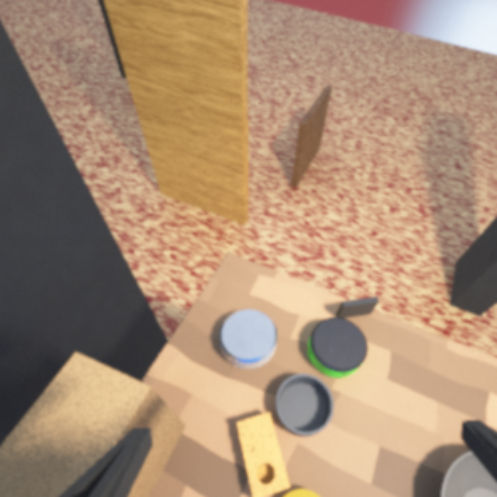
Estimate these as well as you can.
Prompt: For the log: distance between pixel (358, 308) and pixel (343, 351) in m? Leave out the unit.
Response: 0.080

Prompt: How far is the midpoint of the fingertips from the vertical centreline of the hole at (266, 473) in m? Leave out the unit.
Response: 0.005

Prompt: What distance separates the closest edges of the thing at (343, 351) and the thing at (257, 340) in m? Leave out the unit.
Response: 0.048

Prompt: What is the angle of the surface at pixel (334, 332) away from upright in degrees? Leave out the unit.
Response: 90

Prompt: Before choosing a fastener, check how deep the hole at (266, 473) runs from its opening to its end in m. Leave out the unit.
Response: 0.020

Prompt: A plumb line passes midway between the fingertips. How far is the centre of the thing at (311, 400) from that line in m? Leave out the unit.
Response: 0.098

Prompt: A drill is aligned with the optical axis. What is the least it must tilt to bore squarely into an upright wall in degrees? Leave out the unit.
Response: 52

